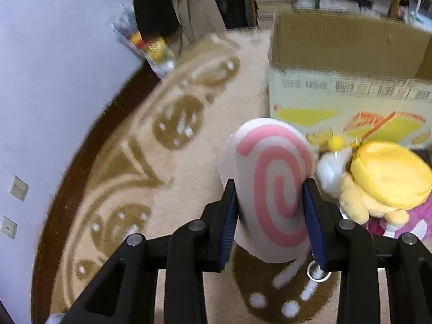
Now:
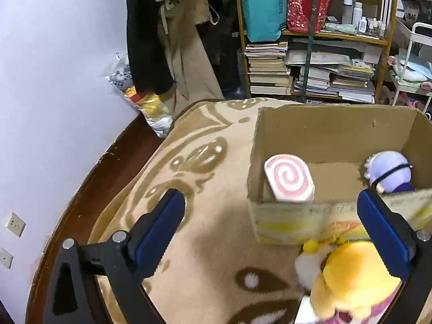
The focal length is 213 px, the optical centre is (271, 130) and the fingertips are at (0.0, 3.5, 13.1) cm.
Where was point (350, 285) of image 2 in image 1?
[386, 179]
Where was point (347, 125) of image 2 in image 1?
[362, 39]
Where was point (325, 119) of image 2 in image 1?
[341, 28]
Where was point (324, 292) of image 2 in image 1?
[355, 192]
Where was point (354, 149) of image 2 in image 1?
[370, 64]
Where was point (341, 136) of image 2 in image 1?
[357, 49]
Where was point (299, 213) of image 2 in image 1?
[324, 90]
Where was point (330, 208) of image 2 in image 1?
[358, 86]
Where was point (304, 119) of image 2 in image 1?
[320, 25]
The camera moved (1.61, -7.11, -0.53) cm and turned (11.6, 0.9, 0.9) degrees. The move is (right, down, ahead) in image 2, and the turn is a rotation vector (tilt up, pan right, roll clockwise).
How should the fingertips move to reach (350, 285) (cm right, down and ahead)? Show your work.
Same point in image 1: (386, 179)
Lens distortion: too large to triangulate
Depth by eye ≈ 13.8 cm
Right of the camera ≈ 6.9 cm
Down from the camera ≈ 13.4 cm
Offset = (right, down, depth) − fingertips = (6.9, 13.4, 13.8) − (0.0, 3.5, 13.1) = (6.9, 9.9, 0.7) cm
Is that point where the fingertips would close? no
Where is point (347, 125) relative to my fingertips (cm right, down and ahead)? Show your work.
Same point in image 1: (362, 39)
Lens distortion: too large to triangulate
Depth by eye ≈ 29.1 cm
Right of the camera ≈ 10.9 cm
Down from the camera ≈ -0.6 cm
Offset = (right, down, depth) − fingertips = (10.9, -0.6, 29.1) − (0.0, 3.5, 13.1) = (10.9, -4.1, 16.0) cm
Is that point where the fingertips would close? no
